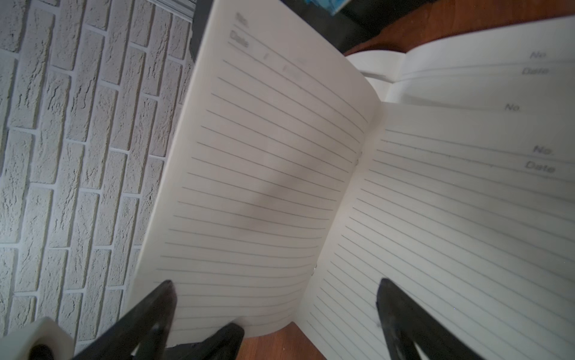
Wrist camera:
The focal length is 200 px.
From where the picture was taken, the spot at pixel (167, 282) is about 9.0 centimeters away.
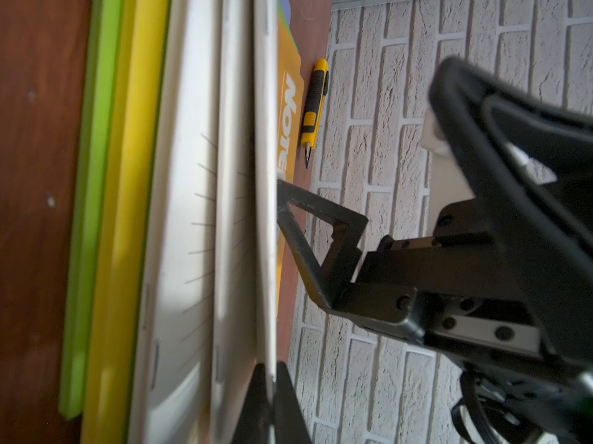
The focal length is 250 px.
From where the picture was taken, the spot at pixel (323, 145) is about 50.2 centimeters away.
